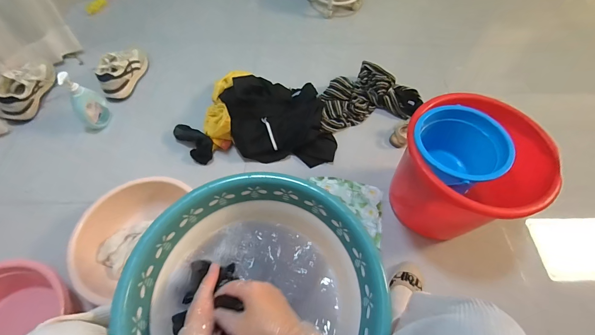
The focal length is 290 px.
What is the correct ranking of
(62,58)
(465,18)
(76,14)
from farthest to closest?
(465,18) > (76,14) > (62,58)

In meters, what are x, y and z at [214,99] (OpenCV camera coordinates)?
(-0.295, -0.241, 1.010)

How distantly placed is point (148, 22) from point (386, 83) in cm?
128.7

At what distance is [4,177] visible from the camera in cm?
90.3

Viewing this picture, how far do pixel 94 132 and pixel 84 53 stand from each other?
49.3cm

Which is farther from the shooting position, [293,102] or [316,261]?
[293,102]

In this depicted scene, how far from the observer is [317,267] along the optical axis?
21.10 inches

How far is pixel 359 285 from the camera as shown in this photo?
0.450 metres

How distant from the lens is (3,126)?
98.2 cm

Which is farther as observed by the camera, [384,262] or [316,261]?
[384,262]

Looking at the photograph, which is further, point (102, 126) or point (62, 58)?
point (62, 58)

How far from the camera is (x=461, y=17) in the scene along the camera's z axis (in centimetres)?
186.0

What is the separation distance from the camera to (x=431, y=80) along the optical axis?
2.153 m

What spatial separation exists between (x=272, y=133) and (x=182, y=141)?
321 mm

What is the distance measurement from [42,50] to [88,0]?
0.557 meters

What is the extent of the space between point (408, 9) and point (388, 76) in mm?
1024

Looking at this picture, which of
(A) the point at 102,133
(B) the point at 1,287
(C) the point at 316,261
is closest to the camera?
(C) the point at 316,261

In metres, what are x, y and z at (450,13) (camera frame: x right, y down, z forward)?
(0.975, -0.986, 1.825)

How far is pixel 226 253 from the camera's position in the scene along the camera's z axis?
52.8 centimetres

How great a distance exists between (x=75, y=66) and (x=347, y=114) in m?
1.145

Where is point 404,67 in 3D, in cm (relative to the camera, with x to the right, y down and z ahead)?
(74.3, -69.4, 198.9)

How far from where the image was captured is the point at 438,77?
82.28 inches

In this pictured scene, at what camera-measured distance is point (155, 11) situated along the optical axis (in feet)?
5.218
